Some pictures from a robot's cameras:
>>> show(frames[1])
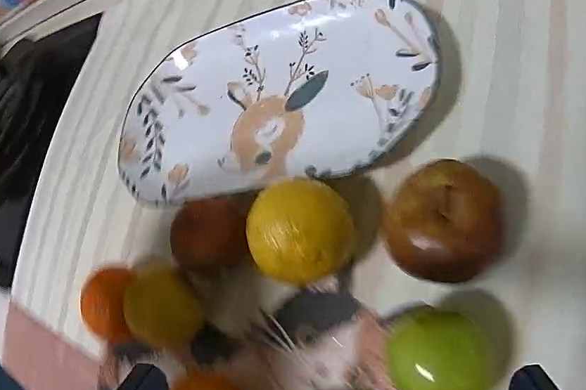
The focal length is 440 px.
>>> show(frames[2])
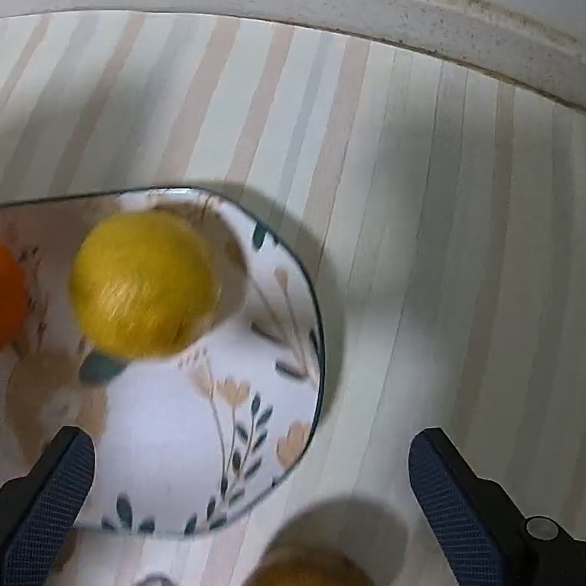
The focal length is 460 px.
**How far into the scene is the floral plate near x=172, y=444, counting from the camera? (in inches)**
8

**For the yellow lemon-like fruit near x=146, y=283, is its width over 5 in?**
Nope

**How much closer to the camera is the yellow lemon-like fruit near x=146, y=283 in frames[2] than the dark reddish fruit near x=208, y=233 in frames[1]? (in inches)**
4

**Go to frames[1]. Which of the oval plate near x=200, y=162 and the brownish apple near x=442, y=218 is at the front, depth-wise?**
brownish apple

